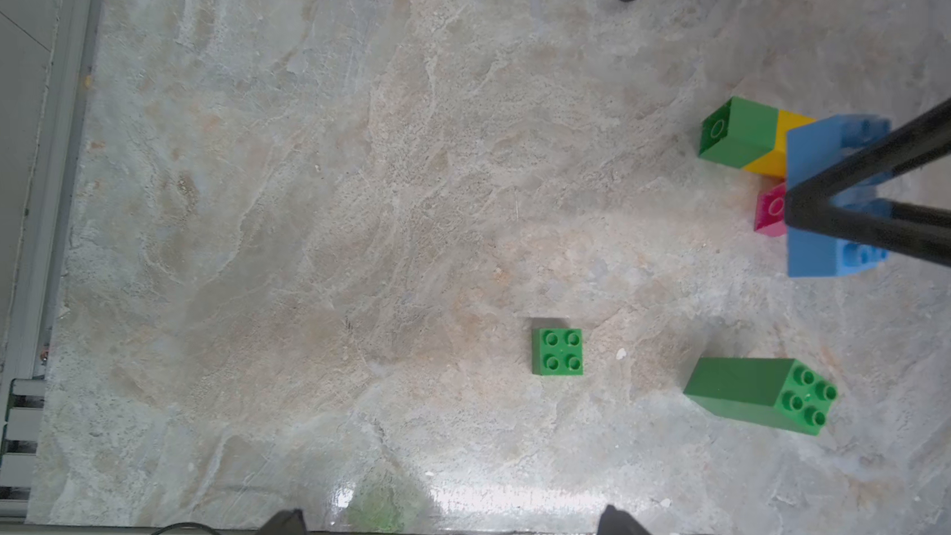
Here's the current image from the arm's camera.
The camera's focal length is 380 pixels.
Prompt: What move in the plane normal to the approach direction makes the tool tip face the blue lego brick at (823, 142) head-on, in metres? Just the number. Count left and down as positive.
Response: (-0.173, -0.075)

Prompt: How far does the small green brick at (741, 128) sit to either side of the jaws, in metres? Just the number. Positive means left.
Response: -0.218

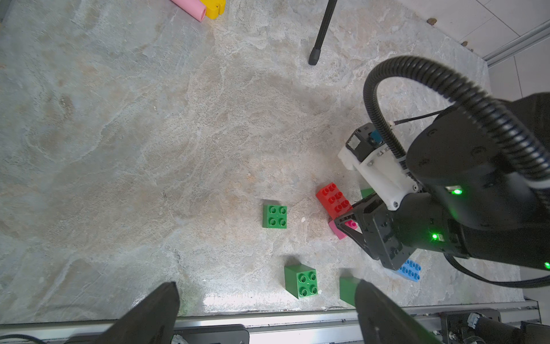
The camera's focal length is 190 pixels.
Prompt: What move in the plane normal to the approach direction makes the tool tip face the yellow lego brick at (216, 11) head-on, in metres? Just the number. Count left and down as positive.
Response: (0.078, -0.175)

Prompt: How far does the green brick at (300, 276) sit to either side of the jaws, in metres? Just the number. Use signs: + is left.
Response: -0.048

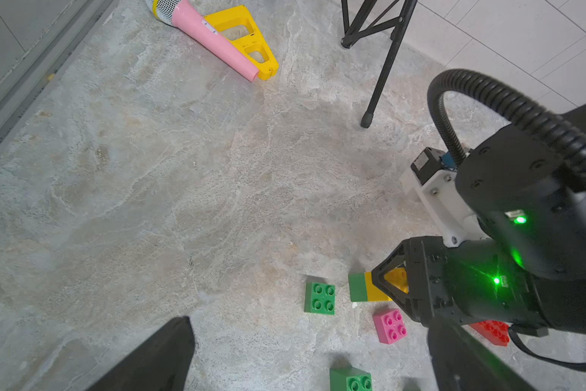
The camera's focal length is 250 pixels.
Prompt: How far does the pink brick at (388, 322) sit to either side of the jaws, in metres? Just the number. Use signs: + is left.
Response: -0.101

